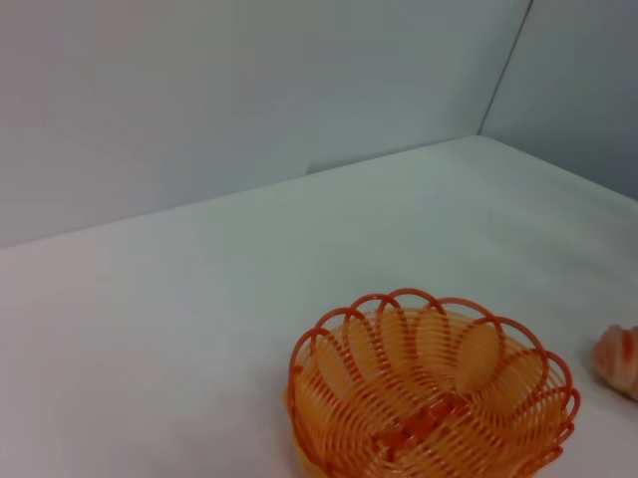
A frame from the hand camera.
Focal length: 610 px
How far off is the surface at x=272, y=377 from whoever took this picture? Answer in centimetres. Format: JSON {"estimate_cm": 34.9}
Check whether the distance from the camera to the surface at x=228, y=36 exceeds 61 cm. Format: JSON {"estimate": false}
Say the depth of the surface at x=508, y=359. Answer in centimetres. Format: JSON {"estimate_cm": 36.0}
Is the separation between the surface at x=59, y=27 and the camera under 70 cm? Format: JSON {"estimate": true}
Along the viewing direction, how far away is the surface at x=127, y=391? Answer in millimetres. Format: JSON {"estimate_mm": 317}
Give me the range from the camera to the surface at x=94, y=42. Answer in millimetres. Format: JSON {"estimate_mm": 375}
